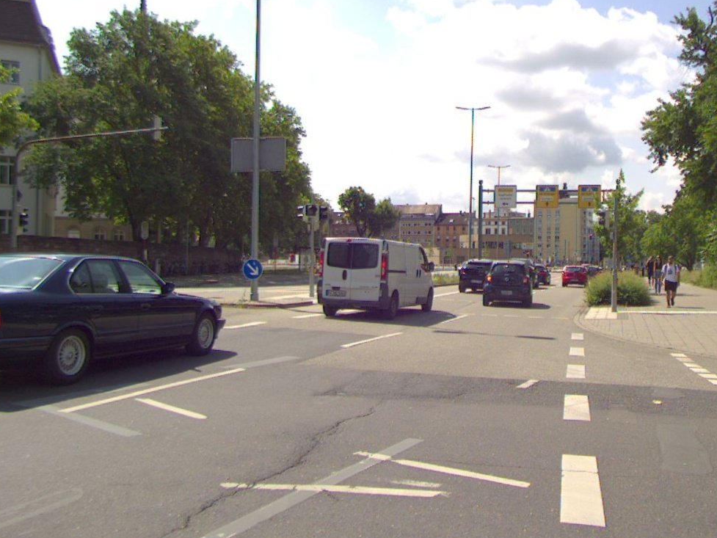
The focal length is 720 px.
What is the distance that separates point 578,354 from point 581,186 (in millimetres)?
46609

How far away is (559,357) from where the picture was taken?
10.9 metres

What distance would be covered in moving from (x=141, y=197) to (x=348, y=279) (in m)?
30.2

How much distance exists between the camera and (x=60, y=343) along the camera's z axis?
325 inches

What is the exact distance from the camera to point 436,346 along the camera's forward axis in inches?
470

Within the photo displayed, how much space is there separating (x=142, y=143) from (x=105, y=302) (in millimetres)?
42033

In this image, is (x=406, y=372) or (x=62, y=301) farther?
(x=406, y=372)

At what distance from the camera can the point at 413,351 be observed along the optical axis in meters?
11.4

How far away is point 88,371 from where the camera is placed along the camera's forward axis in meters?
8.75

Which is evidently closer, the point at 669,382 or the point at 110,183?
the point at 669,382

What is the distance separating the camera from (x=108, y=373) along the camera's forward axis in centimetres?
867

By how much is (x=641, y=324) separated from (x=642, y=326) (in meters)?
0.55

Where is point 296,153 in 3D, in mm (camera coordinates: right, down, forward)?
(-5569, -10323, 67374)

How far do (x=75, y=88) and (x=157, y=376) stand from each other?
40210mm

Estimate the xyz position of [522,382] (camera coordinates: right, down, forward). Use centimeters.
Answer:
(196, 130, 850)

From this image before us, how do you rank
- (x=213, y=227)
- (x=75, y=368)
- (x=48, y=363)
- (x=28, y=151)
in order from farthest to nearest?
(x=213, y=227)
(x=28, y=151)
(x=75, y=368)
(x=48, y=363)

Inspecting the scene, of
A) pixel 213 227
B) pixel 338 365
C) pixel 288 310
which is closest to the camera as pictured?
pixel 338 365

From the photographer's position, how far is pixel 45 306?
7.92 meters

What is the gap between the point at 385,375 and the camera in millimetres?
8975

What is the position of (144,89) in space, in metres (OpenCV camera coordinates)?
(-12.96, -10.55, 45.15)

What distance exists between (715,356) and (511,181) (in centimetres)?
4630

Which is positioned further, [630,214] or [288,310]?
[630,214]

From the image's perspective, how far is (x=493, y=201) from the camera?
57017mm
